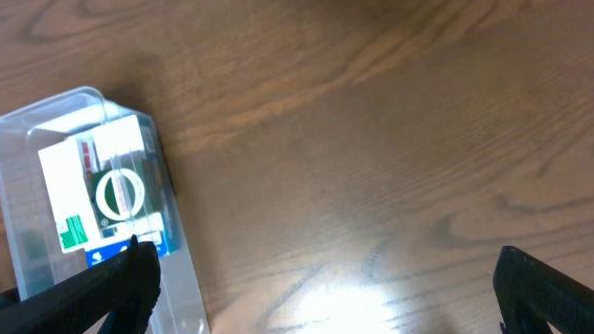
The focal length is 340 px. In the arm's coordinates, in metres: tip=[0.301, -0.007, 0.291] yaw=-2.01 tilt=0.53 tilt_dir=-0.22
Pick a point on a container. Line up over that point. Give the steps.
Container: pixel (63, 116)
Where the gripper would land: (360, 200)
Error right in the picture ≈ -0.327 m
Error up in the picture ≈ 0.092 m
Picture right, in the arm's axes = (cos(yaw), sin(yaw)) = (cos(-2.01), sin(-2.01)) = (-0.425, -0.905)
Picture up, in the arm's axes = (-sin(yaw), cos(yaw)) = (0.905, -0.425)
Move = error right · picture right + error up · picture up = -0.327 · (-0.425, -0.905) + 0.092 · (0.905, -0.425) = (0.222, 0.257) m
Goal = tip + move = (0.301, -0.007) + (0.222, 0.257) = (0.523, 0.250) m
Distance to move = √(0.222² + 0.257²) = 0.340 m
Already lined up (within 0.02 m)? 0.340 ≥ 0.02, so no
